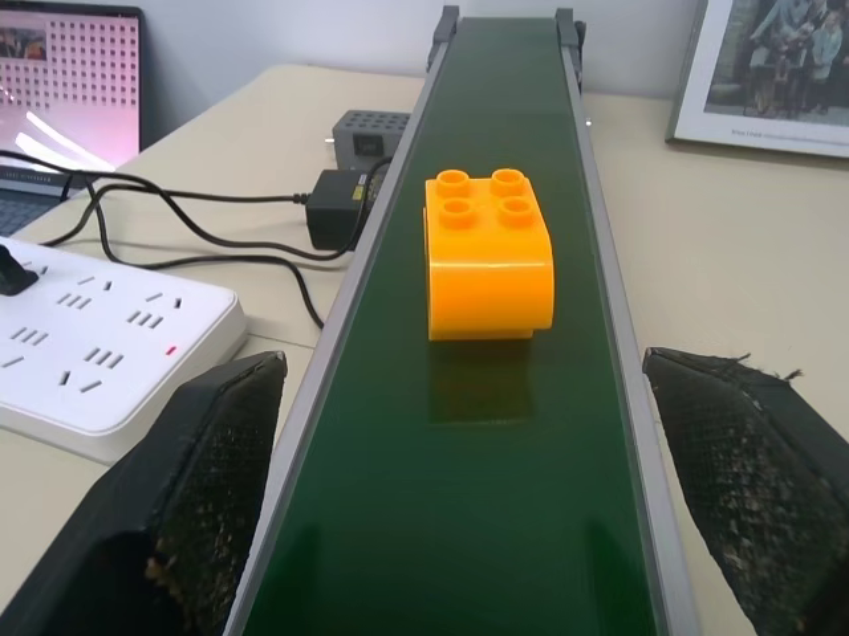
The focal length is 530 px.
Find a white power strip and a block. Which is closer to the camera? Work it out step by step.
White power strip: pixel (94, 333), depth ≈ 24.6 cm
Block: pixel (487, 256), depth ≈ 13.6 cm
Comparison: 13.6 < 24.6
Answer: block
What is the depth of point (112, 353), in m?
0.235
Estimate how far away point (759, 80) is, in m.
0.399
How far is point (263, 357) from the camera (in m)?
0.094
